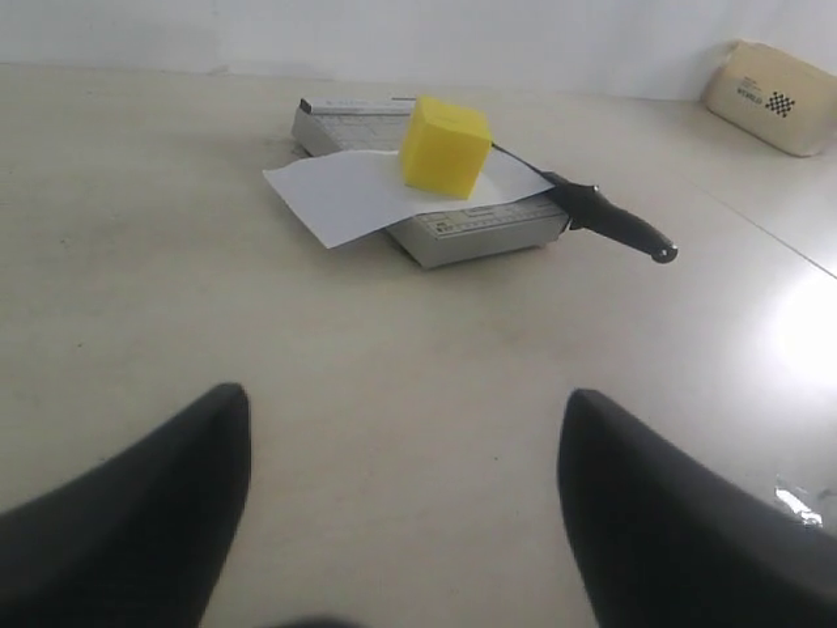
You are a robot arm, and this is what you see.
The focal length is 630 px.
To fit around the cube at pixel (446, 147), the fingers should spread 0.071 m.
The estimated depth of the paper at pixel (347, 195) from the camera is 0.520 m.
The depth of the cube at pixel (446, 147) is 0.532 m.
